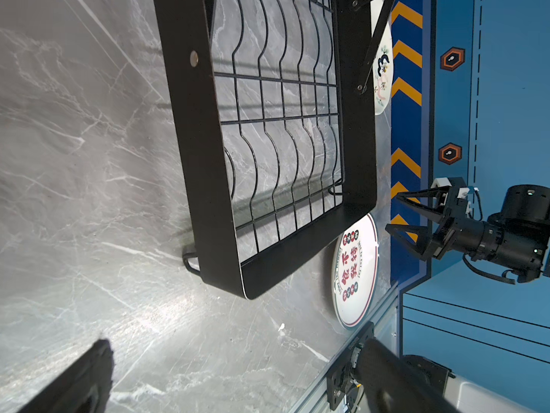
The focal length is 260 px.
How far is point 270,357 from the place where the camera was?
327mm

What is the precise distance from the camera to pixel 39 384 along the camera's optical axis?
13.9 centimetres

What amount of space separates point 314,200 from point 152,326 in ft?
0.876

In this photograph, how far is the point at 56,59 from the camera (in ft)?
0.462

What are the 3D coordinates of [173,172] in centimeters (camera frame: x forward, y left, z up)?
(20.7, 8.7, 2.7)

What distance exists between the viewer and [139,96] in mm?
182

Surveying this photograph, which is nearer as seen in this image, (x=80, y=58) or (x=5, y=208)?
(x=5, y=208)

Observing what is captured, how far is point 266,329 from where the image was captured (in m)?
0.317

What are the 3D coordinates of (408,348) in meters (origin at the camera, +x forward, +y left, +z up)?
(0.786, -0.370, -0.375)

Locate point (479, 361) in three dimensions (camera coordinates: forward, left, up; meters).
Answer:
(0.694, -0.484, -0.349)

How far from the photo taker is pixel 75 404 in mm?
64

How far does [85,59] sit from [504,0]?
30.51 inches

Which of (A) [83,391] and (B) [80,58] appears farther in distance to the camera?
(B) [80,58]

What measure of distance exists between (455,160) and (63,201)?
2.495 ft

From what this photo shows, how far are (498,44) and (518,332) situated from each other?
1.886ft

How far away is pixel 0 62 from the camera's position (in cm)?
12.1

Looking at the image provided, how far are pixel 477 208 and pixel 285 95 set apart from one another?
57.1 centimetres

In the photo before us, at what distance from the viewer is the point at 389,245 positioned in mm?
700

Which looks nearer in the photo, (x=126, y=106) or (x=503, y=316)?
(x=126, y=106)

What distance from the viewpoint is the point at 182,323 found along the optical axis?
22.0 centimetres

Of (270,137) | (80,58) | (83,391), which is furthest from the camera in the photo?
(270,137)

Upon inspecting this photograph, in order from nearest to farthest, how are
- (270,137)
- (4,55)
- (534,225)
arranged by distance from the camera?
1. (4,55)
2. (270,137)
3. (534,225)

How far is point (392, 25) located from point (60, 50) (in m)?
0.775
